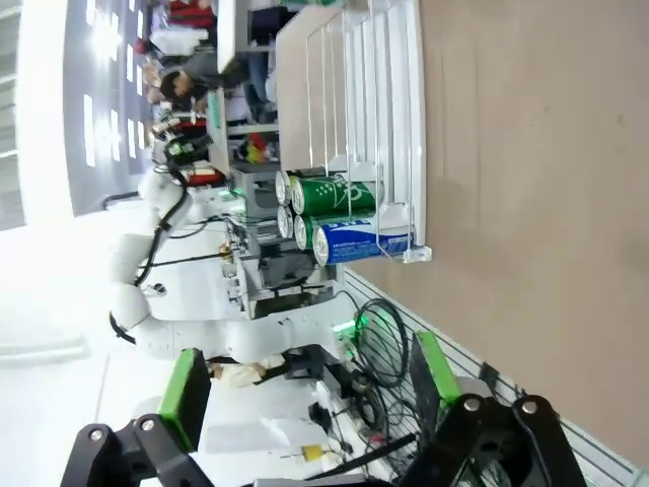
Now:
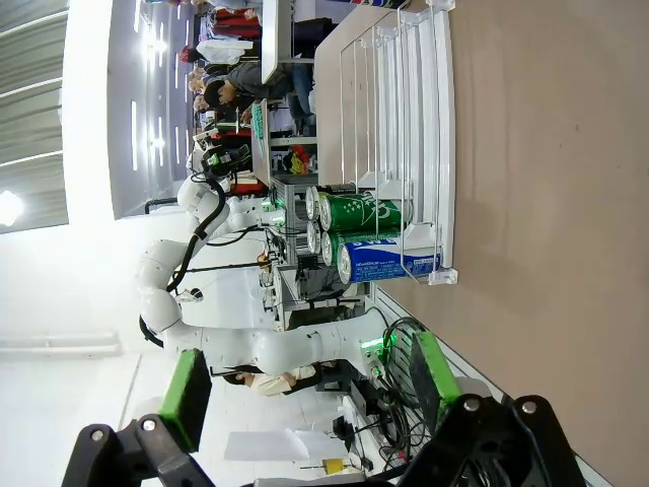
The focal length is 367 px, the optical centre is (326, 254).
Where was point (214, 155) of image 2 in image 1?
[177, 145]
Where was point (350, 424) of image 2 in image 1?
[326, 409]
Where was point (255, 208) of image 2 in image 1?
[214, 198]
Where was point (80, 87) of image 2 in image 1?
[35, 85]
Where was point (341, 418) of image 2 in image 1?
[316, 404]
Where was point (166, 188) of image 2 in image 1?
[123, 183]
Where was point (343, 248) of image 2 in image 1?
[318, 230]
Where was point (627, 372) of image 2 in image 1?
[606, 335]
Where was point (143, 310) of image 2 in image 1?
[112, 307]
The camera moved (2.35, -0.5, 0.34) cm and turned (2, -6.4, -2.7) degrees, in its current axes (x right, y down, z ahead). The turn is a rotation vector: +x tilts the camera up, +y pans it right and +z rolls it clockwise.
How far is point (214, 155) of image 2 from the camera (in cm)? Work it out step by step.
In image 1: (177, 145)
Lens distortion: too large to triangulate
Depth ≈ 95.8 cm
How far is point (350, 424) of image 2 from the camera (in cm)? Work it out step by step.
In image 1: (326, 409)
Lens distortion: too large to triangulate
Depth ≈ 125.5 cm
